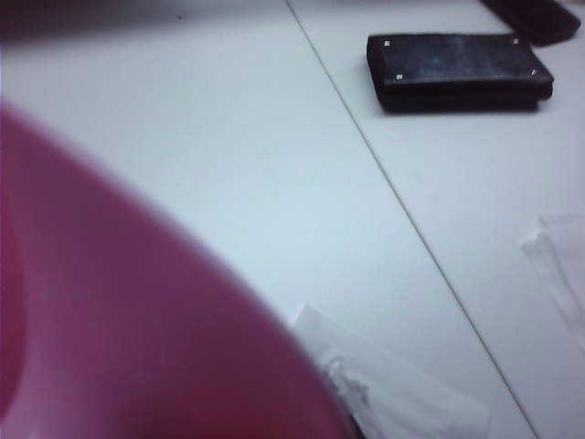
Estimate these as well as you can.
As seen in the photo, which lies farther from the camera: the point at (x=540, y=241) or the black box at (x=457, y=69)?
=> the black box at (x=457, y=69)
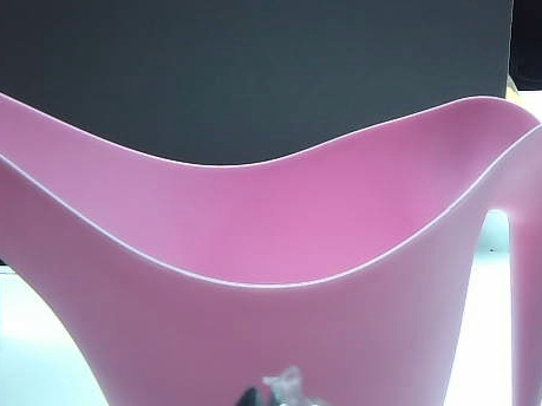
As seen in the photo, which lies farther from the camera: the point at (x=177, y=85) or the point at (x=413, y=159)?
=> the point at (x=177, y=85)
